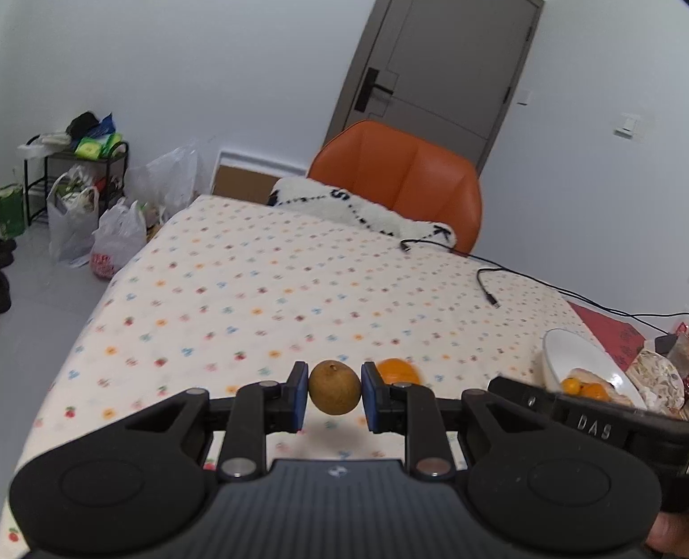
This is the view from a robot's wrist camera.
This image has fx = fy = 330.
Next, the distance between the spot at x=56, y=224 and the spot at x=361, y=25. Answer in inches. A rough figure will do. ~67 in.
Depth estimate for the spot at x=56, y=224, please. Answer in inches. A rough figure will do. ~42 in.
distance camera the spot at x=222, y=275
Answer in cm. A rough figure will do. ~30 cm.
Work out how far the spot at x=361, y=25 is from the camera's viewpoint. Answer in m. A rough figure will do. ~1.26 m.
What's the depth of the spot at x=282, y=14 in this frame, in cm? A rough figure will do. ~118 cm.
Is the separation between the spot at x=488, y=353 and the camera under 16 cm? No.
